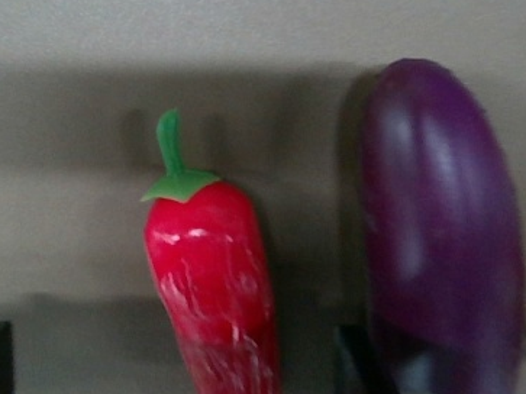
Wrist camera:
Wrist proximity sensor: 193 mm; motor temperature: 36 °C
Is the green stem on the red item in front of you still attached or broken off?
The green stem is still attached.

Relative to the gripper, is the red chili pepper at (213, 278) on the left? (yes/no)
No.

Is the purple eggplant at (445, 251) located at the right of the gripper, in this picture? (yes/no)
Yes.

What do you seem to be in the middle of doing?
I seem to be reaching toward a red pepper and a purple eggplant, probably to pick one up.

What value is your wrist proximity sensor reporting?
My wrist proximity sensor is reporting 193 mm.

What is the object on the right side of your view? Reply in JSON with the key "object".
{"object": "purple eggplant"}

